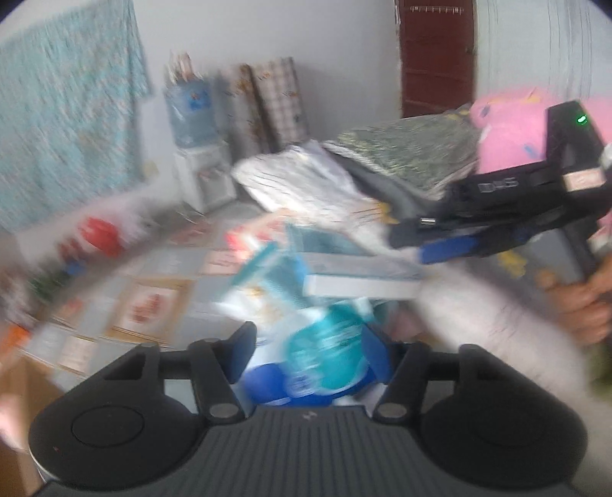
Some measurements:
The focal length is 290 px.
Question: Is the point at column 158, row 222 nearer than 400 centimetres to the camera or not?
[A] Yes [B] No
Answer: A

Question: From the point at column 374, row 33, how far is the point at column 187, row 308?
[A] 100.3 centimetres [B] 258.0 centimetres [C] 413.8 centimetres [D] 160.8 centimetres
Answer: B

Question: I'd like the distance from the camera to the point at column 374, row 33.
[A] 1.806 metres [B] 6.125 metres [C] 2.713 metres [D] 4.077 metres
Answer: A

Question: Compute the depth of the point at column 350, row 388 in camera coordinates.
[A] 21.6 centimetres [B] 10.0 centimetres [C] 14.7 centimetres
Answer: A

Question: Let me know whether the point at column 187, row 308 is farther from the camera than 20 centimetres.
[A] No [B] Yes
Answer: B

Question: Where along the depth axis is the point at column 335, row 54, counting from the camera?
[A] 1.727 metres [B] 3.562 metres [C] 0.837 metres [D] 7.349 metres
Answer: A

